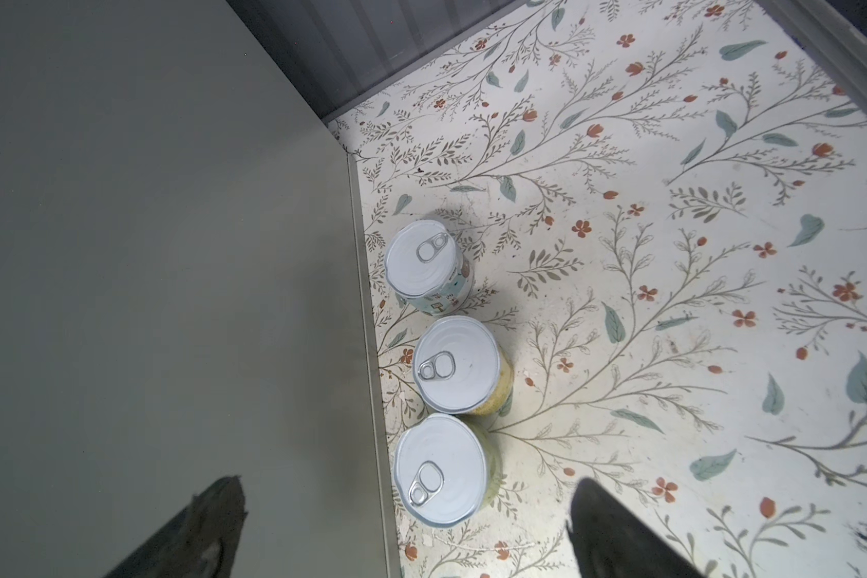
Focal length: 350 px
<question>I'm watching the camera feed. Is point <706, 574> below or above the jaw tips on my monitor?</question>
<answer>below</answer>
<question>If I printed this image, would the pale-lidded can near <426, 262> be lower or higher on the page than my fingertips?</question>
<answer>higher</answer>
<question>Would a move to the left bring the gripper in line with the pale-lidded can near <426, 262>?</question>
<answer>no</answer>
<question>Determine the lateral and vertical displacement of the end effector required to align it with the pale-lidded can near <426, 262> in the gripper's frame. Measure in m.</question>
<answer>0.02 right, 0.03 down</answer>
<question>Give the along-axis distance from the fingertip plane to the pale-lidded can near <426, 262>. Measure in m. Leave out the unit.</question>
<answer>0.25</answer>
